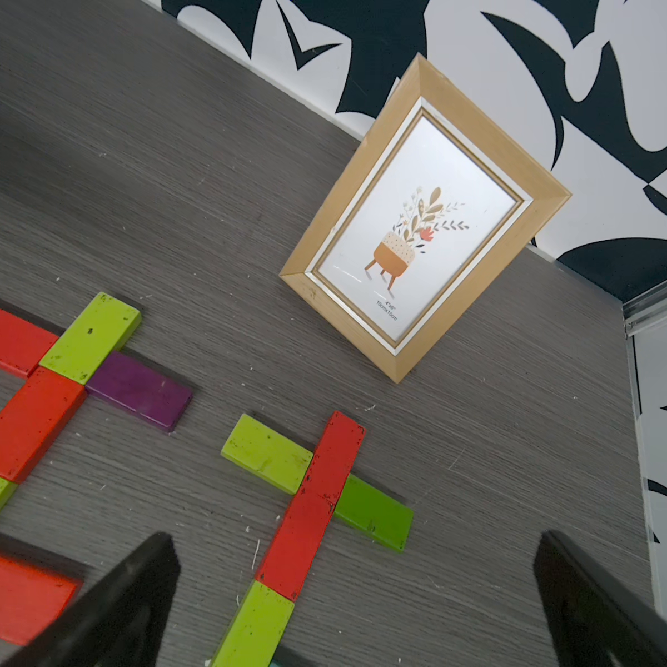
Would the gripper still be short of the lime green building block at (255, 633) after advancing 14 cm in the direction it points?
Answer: no
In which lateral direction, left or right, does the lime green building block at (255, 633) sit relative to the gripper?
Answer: left
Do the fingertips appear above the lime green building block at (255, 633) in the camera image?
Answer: yes
